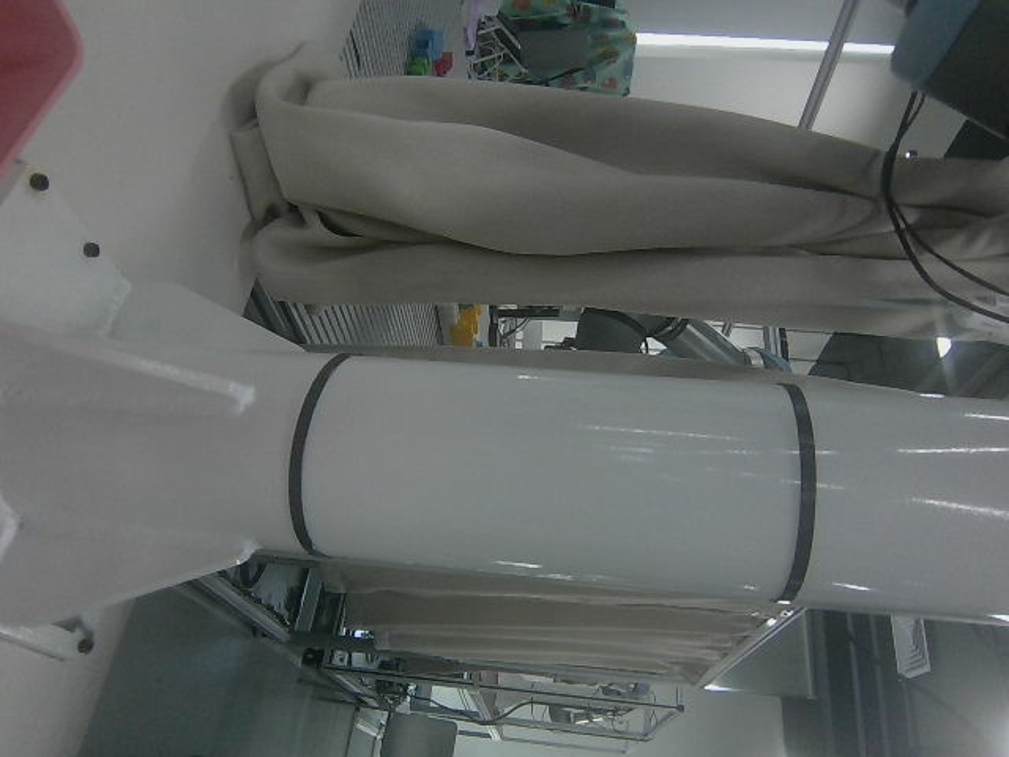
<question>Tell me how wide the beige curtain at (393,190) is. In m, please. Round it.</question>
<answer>0.21</answer>
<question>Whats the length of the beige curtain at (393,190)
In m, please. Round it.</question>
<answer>0.64</answer>
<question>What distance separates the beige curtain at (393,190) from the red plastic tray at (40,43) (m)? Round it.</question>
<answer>0.37</answer>
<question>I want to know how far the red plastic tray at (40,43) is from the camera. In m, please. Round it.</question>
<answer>0.32</answer>
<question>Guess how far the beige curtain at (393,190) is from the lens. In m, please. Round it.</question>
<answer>0.67</answer>
